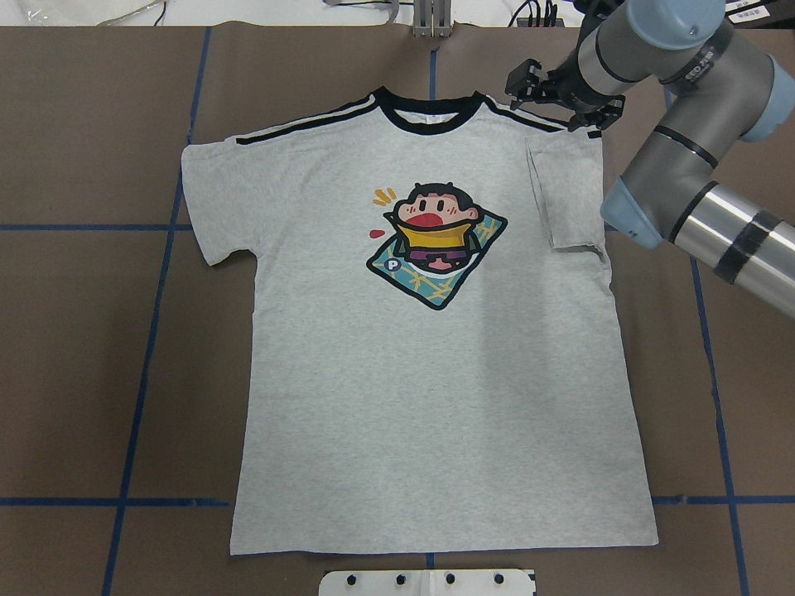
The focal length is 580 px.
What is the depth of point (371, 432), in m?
0.787
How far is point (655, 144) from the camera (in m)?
0.600
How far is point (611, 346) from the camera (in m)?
0.827
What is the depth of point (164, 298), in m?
0.854
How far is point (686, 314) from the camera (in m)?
0.853
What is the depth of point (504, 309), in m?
0.853
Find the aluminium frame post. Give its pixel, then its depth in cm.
(431, 18), 99.2 cm
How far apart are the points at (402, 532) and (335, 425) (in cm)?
16.5
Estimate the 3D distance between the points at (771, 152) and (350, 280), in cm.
71.7
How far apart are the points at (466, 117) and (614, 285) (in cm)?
37.2
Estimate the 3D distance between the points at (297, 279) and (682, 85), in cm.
56.9
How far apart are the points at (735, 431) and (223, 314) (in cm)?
74.3
